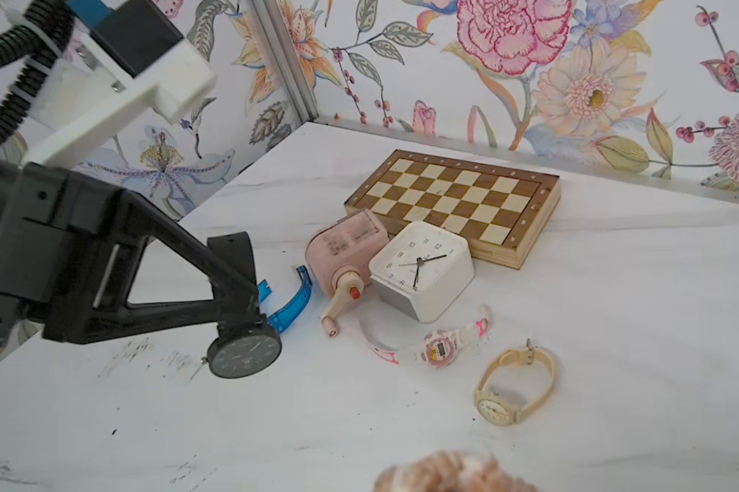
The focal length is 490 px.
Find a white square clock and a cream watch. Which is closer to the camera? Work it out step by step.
White square clock: pixel (422, 266), depth ≈ 49.8 cm
Cream watch: pixel (499, 410), depth ≈ 39.1 cm
Compare the depths: 39.1 < 49.8
Closer: cream watch
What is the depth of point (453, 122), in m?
0.75
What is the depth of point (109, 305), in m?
0.21
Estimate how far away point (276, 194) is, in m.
0.74
